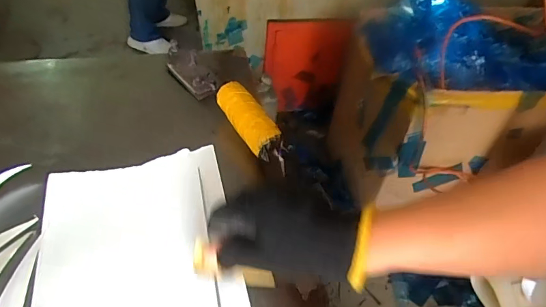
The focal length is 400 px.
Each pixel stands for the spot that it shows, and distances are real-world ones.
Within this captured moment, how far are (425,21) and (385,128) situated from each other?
32.1cm

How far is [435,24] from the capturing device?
1.083 m

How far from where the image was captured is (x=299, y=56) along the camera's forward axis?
1.399 metres

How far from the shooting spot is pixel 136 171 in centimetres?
41.6

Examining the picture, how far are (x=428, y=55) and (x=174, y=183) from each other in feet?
2.800

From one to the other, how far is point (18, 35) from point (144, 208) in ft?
4.939

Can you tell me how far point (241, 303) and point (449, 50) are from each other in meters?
0.912

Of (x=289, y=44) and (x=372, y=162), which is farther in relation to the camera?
(x=289, y=44)

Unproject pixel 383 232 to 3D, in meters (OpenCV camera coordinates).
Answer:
(0.083, 0.059, 0.296)

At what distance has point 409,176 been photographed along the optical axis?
43.78 inches

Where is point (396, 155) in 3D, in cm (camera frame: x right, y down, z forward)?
(33.6, 0.7, 108.5)

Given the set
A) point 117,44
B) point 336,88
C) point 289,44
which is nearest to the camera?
point 289,44

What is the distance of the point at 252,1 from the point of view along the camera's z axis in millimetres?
1193

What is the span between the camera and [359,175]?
4.132ft

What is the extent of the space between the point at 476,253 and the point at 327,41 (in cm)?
116.3

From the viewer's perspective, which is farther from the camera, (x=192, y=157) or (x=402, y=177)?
(x=402, y=177)

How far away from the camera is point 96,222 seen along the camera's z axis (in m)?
0.386

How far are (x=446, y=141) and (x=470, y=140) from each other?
2.67 inches

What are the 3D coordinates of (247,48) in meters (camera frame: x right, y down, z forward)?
(-0.086, -0.352, 1.336)

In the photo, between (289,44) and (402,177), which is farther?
(289,44)

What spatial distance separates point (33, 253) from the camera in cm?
35.1

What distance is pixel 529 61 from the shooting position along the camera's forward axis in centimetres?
113.5

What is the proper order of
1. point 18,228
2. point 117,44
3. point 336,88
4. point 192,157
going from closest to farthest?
point 18,228 < point 192,157 < point 336,88 < point 117,44
